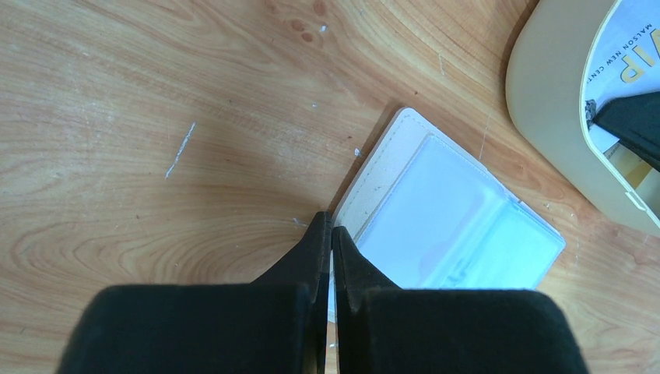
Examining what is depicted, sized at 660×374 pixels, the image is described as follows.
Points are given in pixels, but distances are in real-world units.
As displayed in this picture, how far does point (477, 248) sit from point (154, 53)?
17.4 cm

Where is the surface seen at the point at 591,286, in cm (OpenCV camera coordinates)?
(20.4, 7.7, 26.6)

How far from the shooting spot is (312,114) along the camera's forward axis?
135 mm

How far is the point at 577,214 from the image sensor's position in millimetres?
229

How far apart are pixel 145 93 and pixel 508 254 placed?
19.9 centimetres

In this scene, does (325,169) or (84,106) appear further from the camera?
(325,169)

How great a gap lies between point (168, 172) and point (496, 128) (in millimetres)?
157

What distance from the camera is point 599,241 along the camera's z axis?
250 mm

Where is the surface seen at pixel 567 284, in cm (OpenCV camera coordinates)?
(17.5, 7.1, 25.1)

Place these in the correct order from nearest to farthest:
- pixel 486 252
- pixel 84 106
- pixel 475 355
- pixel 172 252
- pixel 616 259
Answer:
pixel 475 355 < pixel 84 106 < pixel 172 252 < pixel 486 252 < pixel 616 259

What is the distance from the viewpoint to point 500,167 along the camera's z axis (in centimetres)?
18.5

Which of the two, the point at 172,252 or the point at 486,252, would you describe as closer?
the point at 172,252

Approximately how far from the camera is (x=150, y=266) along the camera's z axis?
0.419 ft

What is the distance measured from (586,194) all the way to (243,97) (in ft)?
0.66

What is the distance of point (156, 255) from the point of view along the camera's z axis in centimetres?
12.8

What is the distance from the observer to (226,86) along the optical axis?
0.12m

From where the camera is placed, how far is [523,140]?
0.19m

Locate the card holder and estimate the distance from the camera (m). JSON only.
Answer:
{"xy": [451, 226], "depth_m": 0.173}
